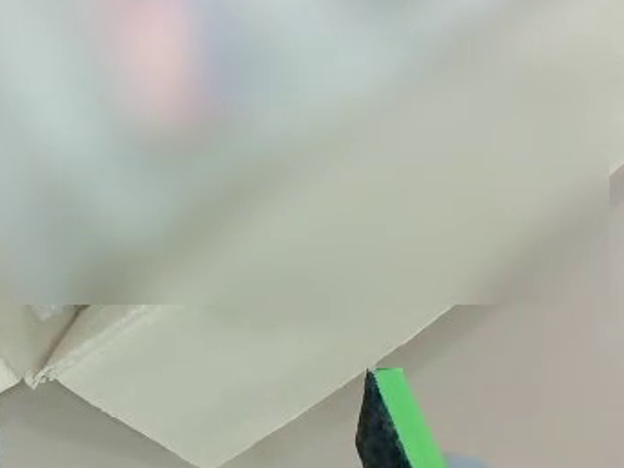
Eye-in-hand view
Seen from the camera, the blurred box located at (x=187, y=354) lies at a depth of 25.6 cm.
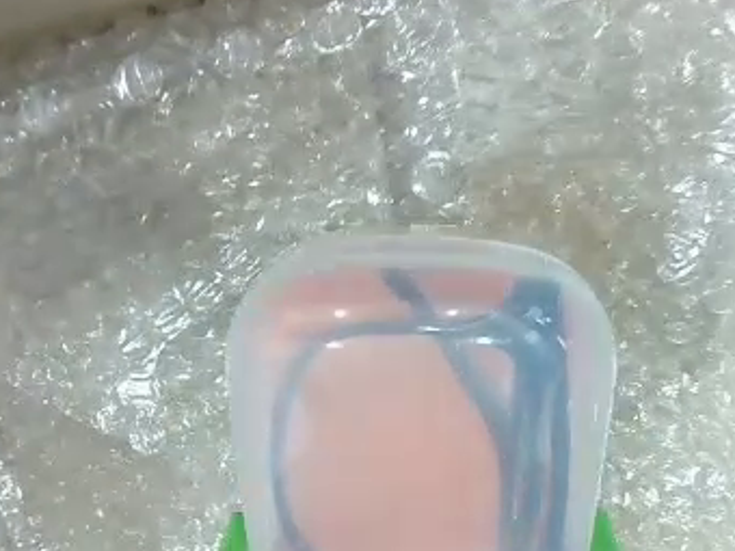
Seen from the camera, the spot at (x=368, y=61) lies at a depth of 14.7 cm.
